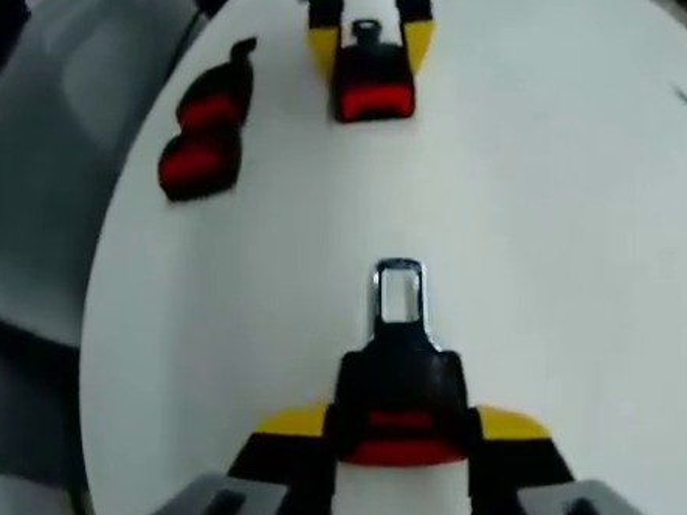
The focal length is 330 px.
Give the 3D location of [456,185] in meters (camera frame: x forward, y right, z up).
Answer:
(0.174, 0.063, 0.041)

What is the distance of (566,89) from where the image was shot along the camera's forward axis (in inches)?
8.11

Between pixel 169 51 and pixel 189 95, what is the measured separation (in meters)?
0.21

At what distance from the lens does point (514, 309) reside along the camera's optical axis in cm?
14.1

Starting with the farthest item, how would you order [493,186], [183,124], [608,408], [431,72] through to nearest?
1. [431,72]
2. [183,124]
3. [493,186]
4. [608,408]

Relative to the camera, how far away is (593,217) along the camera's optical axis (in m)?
0.15

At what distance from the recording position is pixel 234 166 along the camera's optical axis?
17.8cm

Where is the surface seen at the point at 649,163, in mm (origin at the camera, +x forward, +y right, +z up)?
(166, 236, 78)

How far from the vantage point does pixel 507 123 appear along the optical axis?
191 mm

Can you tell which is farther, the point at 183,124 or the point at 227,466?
the point at 183,124

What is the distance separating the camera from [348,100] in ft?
0.60

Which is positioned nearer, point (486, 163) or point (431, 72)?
point (486, 163)

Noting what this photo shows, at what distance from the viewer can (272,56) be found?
0.26 meters

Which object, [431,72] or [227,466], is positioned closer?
[227,466]

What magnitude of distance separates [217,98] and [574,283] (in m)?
0.24

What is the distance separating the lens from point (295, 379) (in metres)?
0.14

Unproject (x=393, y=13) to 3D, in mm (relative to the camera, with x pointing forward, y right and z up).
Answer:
(281, 43, 266)

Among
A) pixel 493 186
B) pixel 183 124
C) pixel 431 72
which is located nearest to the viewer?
pixel 493 186

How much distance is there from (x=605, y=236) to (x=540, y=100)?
12.4cm

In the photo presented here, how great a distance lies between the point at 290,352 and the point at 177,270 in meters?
0.09

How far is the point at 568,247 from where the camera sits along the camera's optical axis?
14.9cm

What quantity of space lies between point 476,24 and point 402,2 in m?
0.16

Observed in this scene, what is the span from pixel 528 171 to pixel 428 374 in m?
0.14
